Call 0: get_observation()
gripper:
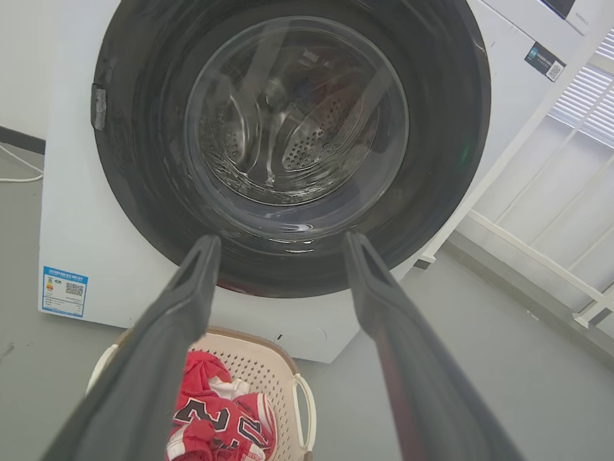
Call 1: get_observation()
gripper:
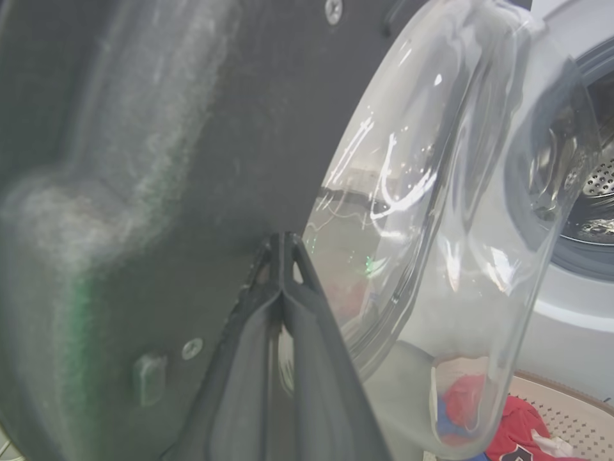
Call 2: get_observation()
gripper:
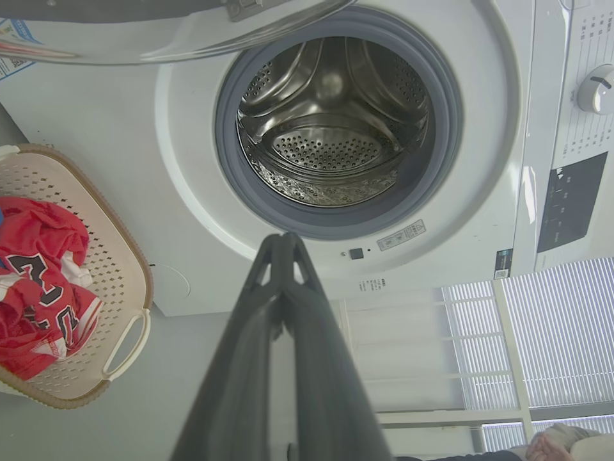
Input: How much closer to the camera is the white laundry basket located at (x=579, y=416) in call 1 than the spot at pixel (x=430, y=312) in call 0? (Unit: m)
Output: 0.712 meters.
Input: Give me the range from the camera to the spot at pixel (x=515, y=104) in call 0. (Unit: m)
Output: Around 0.448 meters.
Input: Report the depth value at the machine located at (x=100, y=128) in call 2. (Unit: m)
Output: Around 0.444 meters.
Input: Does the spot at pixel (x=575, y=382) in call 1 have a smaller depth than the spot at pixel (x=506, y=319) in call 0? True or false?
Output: True.
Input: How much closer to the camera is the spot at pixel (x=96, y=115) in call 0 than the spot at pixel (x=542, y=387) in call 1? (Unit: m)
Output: 0.168 meters.
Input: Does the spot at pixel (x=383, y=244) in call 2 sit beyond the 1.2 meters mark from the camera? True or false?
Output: False.
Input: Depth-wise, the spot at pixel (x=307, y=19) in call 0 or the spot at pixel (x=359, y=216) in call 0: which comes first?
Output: The spot at pixel (x=307, y=19) in call 0.
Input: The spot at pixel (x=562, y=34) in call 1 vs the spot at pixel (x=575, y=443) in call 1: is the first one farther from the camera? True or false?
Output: False.
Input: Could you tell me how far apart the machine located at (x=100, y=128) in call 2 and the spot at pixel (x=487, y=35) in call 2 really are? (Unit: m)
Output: Around 0.526 meters.
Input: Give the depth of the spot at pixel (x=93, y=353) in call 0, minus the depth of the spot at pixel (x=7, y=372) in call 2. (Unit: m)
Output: 0.250 meters.
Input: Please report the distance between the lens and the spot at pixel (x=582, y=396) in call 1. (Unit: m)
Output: Around 0.484 meters.
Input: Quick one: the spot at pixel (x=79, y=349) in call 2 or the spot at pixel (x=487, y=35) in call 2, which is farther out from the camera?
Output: The spot at pixel (x=79, y=349) in call 2.
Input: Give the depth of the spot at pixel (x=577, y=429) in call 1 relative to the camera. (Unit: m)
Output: Around 0.505 meters.
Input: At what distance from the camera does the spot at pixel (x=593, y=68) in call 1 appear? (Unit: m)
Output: Around 0.350 meters.
